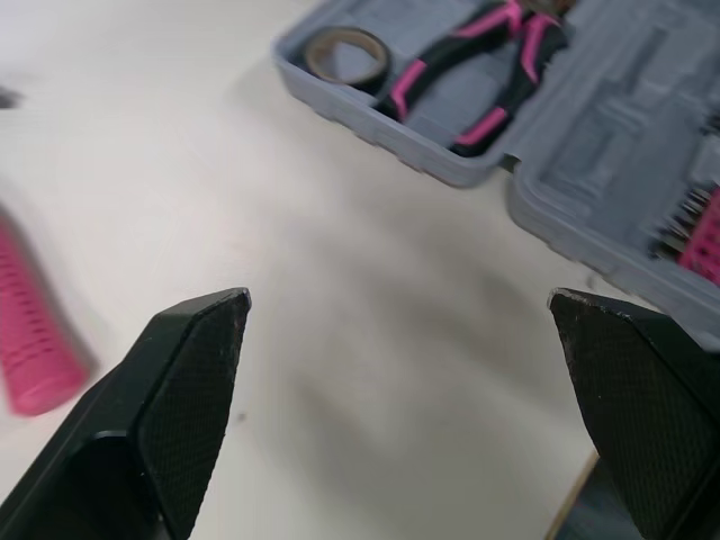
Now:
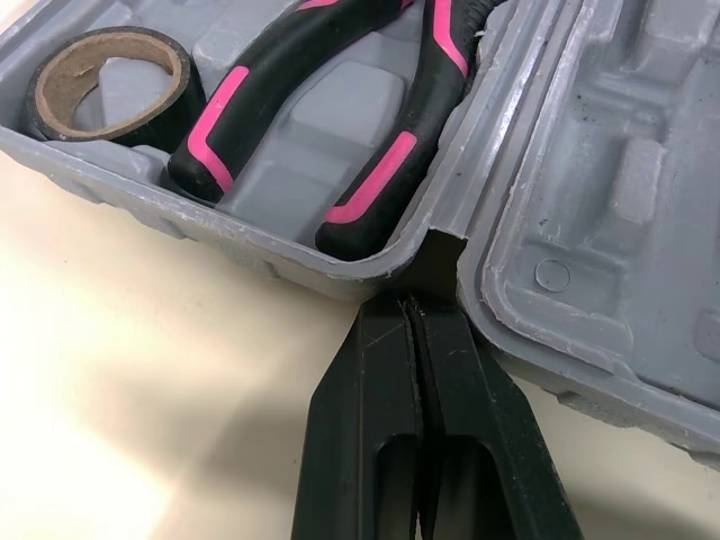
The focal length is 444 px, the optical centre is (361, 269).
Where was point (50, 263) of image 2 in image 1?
[221, 78]
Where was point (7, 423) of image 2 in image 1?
[191, 134]
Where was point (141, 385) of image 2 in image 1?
[249, 134]
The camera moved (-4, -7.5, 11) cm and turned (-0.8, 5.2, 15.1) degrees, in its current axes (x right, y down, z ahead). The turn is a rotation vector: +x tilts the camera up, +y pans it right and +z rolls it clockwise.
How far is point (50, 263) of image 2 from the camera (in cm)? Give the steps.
Match in image 1: (221, 78)
Lens distortion: small
Without the rotation = (221, 78) rotated by (0.8, -5.2, -15.1) degrees = (126, 114)
Parallax in y = 114 - 263 = -149 px
Pixels from centre = 114 - 269 = -155 px
Depth = (focal length * move down - pixels from centre * move ahead) / parallax = (444 * (-7.5) - (-155) * 11) / (-149) = (-3330 - (-1705)) / (-149) = -1625 / (-149) = 10.9 cm
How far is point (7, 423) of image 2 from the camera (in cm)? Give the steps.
Match in image 1: (191, 134)
Lens distortion: small
Without the rotation = (191, 134) rotated by (0.8, -5.2, -15.1) degrees = (111, 178)
Parallax in y = 178 - 423 = -245 px
Pixels from centre = 178 - 269 = -91 px
Depth = (focal length * move down - pixels from centre * move ahead) / parallax = (444 * (-7.5) - (-91) * 11) / (-245) = (-3330 - (-1001)) / (-245) = -2329 / (-245) = 9.5 cm
